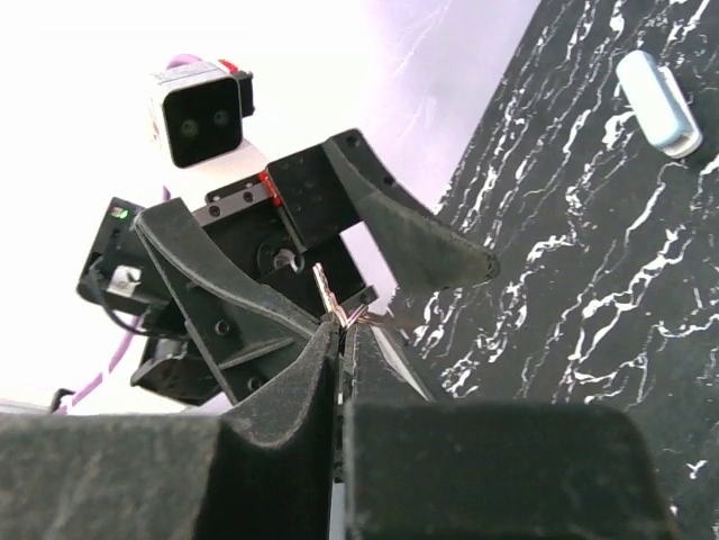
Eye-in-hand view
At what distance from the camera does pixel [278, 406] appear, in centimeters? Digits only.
8.1
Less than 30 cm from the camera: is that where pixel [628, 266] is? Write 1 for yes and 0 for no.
0
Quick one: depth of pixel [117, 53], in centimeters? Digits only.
61.3
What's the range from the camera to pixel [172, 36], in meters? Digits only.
0.623
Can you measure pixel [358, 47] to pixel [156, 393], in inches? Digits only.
21.5
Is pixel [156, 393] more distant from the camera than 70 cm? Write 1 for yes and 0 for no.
0
